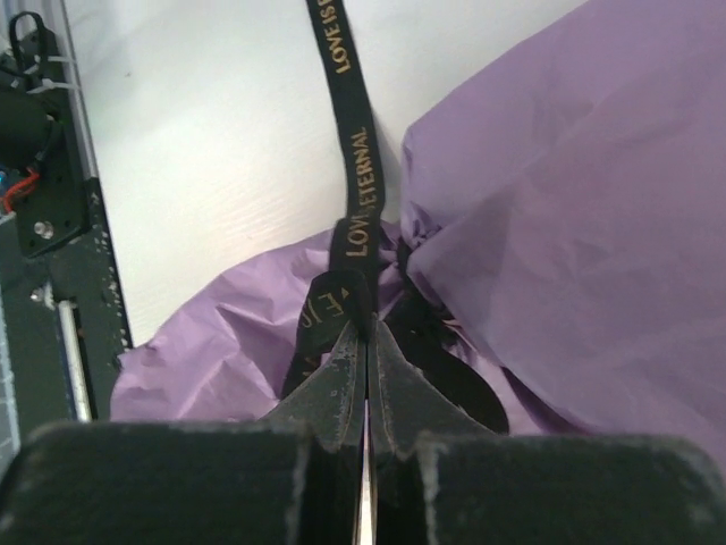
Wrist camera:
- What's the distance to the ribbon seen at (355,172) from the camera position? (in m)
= 0.308
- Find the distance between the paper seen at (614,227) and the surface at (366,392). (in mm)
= 108
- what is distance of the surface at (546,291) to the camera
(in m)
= 0.160
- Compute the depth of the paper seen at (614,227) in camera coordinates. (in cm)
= 15.5
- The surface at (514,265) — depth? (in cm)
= 16.4
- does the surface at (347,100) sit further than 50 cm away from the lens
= Nope.
